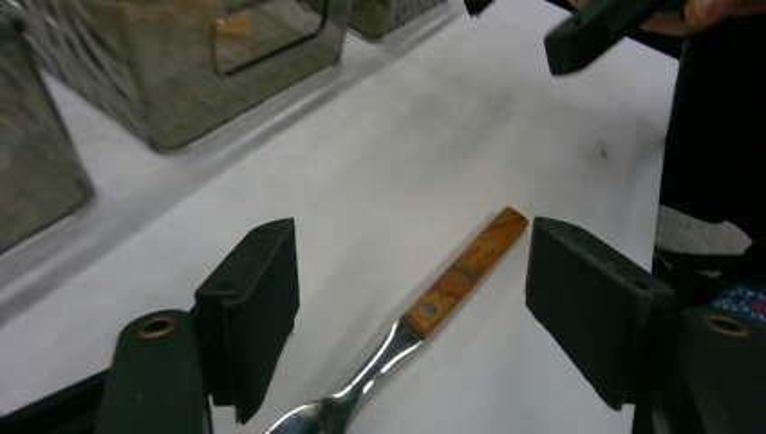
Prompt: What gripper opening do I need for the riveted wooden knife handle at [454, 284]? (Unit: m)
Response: 0.014m

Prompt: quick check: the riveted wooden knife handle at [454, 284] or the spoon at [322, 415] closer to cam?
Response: the spoon

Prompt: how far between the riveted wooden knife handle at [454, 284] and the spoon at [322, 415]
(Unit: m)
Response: 0.075m

